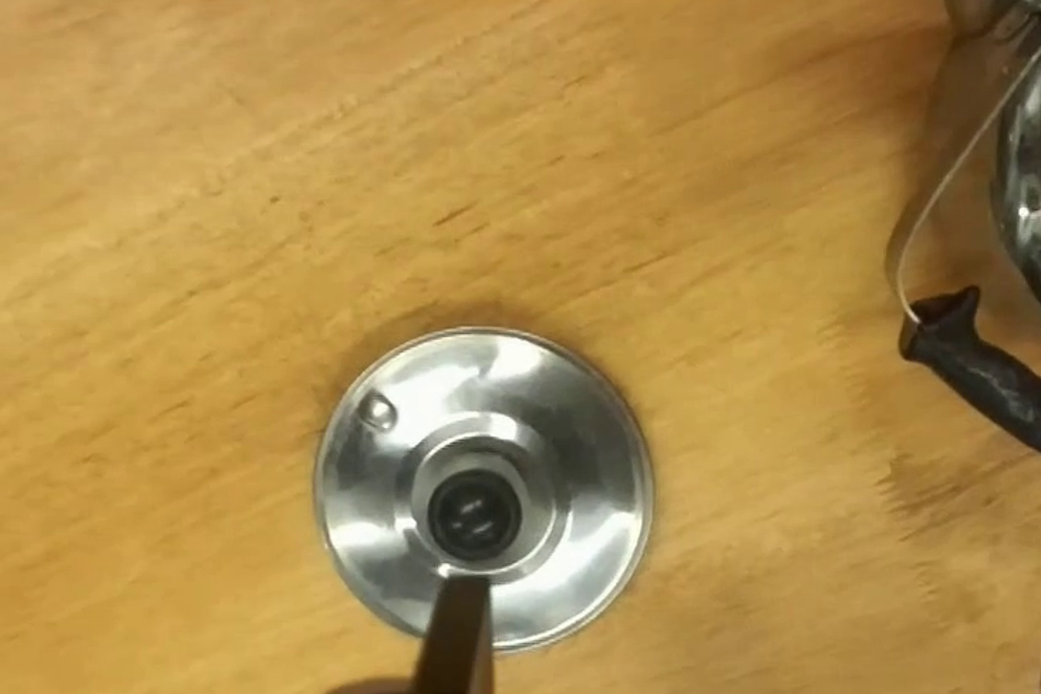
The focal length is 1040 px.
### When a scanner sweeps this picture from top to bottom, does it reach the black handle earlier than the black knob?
yes

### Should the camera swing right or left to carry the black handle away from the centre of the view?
left

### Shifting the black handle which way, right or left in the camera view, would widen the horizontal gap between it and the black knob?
right

